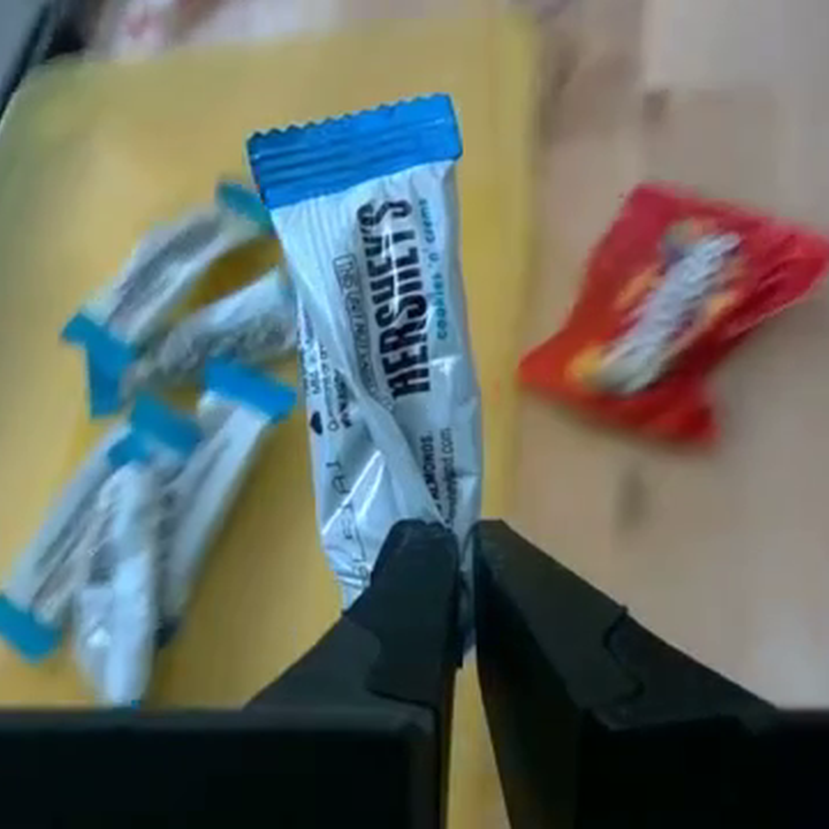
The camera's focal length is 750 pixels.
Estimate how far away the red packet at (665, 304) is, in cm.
24.0
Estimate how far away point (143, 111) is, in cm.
27.3
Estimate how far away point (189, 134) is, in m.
0.280
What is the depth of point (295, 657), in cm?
22.7
